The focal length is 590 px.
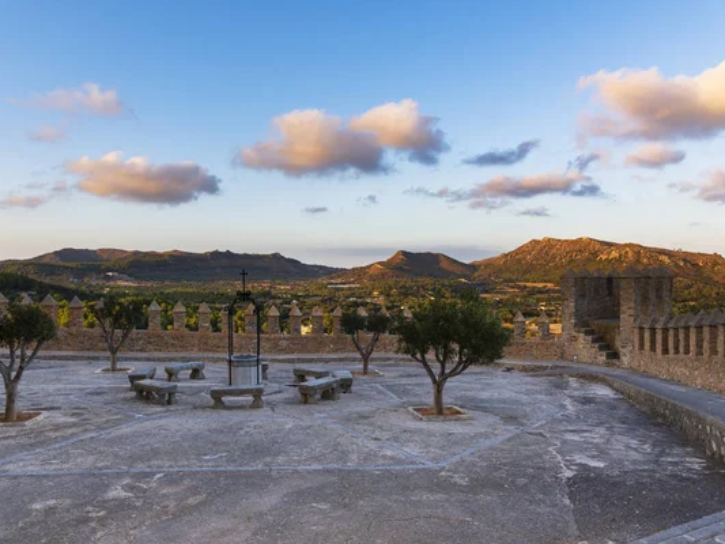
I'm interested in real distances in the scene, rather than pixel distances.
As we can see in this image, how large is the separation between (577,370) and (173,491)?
14.3m

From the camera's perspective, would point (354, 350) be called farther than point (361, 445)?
Yes

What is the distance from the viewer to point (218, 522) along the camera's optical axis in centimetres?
567

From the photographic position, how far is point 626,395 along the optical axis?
13.9m

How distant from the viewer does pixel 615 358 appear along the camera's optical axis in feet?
62.8

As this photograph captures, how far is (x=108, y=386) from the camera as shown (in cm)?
1451

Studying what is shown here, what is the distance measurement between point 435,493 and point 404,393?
299 inches

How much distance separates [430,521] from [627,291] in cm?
1470

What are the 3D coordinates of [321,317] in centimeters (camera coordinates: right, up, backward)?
(-155, -173, -2237)

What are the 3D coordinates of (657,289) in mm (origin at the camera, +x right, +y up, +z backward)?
(9224, -537, -18635)

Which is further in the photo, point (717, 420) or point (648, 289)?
point (648, 289)

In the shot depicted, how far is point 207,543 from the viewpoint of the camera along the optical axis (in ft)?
17.0

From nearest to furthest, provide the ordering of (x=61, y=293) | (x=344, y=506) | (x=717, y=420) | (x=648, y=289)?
(x=344, y=506)
(x=717, y=420)
(x=648, y=289)
(x=61, y=293)

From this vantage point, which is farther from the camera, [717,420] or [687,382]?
[687,382]

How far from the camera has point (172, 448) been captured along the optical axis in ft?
27.9

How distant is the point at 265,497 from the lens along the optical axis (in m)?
6.42

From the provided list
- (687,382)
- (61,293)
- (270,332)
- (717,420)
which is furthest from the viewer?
(61,293)

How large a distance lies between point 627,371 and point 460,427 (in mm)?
9386

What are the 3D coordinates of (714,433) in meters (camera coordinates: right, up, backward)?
(4.88, -2.24, -8.27)

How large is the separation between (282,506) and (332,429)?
3.80 m

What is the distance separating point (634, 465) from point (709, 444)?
4.85ft

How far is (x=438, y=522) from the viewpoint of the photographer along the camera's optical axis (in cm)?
574

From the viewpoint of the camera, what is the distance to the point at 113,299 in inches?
717
